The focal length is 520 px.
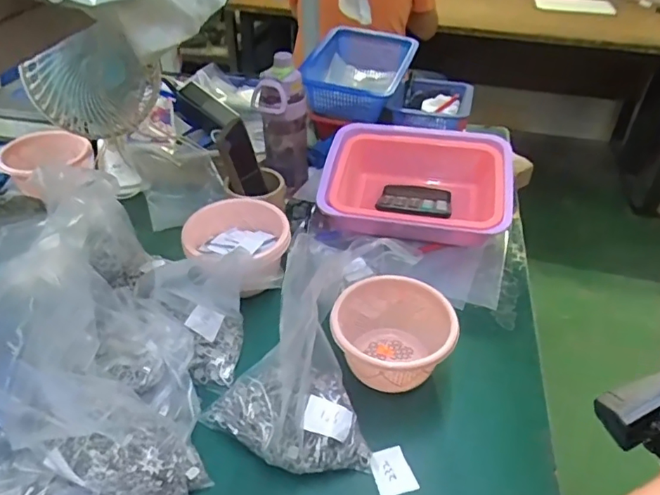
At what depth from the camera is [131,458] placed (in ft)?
1.606

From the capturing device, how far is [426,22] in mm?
2083

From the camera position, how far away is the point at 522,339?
750mm

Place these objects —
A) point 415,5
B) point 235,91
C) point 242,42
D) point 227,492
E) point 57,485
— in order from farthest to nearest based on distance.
point 242,42
point 415,5
point 235,91
point 227,492
point 57,485

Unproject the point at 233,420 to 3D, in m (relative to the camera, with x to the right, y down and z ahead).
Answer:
(-0.113, 0.201, 0.607)

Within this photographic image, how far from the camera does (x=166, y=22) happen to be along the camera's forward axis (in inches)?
13.53

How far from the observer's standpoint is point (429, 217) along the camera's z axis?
0.820 metres

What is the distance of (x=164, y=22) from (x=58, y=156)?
77.6cm

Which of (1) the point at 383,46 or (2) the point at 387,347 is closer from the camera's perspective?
(2) the point at 387,347

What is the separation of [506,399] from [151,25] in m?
0.588

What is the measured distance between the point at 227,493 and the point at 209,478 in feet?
0.086

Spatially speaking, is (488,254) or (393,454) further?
(488,254)

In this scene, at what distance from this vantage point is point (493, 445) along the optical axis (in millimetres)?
622

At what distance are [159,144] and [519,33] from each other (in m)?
1.983

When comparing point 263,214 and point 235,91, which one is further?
point 235,91

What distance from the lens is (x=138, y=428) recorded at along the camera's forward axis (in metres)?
0.504

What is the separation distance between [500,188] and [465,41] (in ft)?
6.262

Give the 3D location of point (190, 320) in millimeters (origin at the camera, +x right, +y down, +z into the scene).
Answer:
(-180, 94, 673)

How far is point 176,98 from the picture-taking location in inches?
42.99

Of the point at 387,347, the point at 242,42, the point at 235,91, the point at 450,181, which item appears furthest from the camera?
the point at 242,42

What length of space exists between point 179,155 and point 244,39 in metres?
1.558

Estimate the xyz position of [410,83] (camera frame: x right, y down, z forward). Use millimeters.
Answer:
(190, -385, 1224)

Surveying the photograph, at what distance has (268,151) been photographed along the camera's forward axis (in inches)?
38.81
